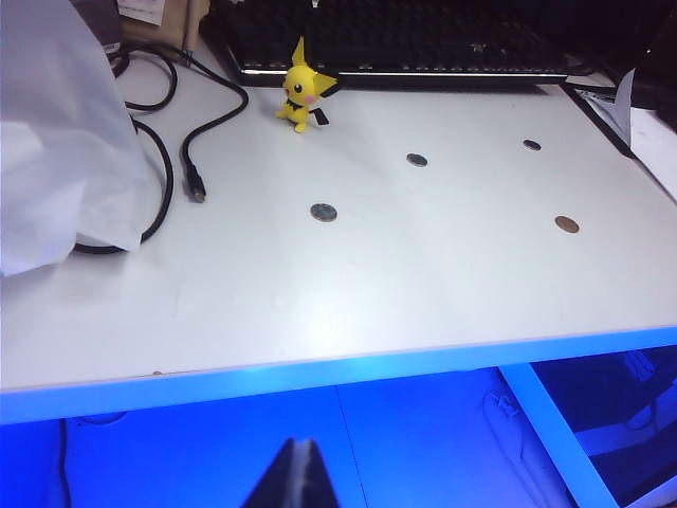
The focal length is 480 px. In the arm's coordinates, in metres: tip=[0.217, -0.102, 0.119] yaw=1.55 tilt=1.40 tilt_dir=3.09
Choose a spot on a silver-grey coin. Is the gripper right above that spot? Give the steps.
Silver-grey coin: pixel (325, 212)
Spot straight below the gripper: below the picture
Gap right in the picture ≈ 0.010 m
Gap up in the picture ≈ 0.228 m
Picture right, in the arm's axes = (cos(yaw), sin(yaw)) = (cos(1.55), sin(1.55)) = (0.021, 1.000)
Picture up, in the arm's axes = (-sin(yaw), cos(yaw)) = (-1.000, 0.021)
Move = gap right × picture right + gap up × picture up = 0.010 × (0.021, 1.000) + 0.228 × (-1.000, 0.021) = (-0.228, 0.015) m
Target = tip + move = (0.217, -0.102) + (-0.228, 0.015) = (-0.011, -0.087) m
Length of the move = √((-0.228)² + 0.015²) = 0.228 m
Lined up (within 0.02 m)? 0.228 ≥ 0.02, so no
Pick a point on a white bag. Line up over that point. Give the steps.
White bag: pixel (53, 139)
Spot straight below the gripper: below the picture
Gap right in the picture ≈ -0.153 m
Gap up in the picture ≈ 0.206 m
Picture right, in the arm's axes = (cos(yaw), sin(yaw)) = (cos(1.55), sin(1.55)) = (0.021, 1.000)
Picture up, in the arm's axes = (-sin(yaw), cos(yaw)) = (-1.000, 0.021)
Move = gap right × picture right + gap up × picture up = -0.153 × (0.021, 1.000) + 0.206 × (-1.000, 0.021) = (-0.209, -0.149) m
Target = tip + move = (0.217, -0.102) + (-0.209, -0.149) = (0.008, -0.251) m
Length of the move = √((-0.209)² + (-0.149)²) = 0.257 m
Lined up to begin with (within 0.02 m)? 0.257 ≥ 0.02, so no
